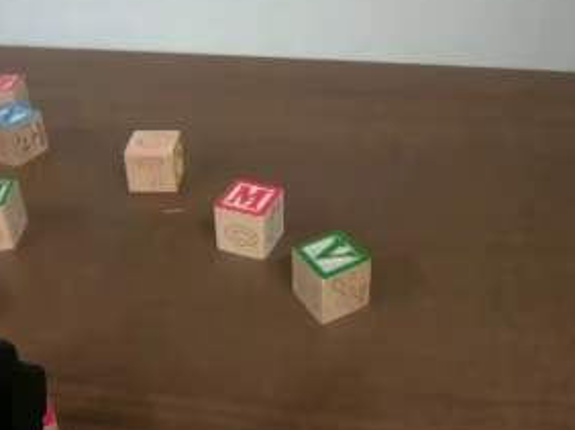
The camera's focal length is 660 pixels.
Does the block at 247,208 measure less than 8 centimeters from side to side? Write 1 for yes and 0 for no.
1
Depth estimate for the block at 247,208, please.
Depth: 0.371 meters.
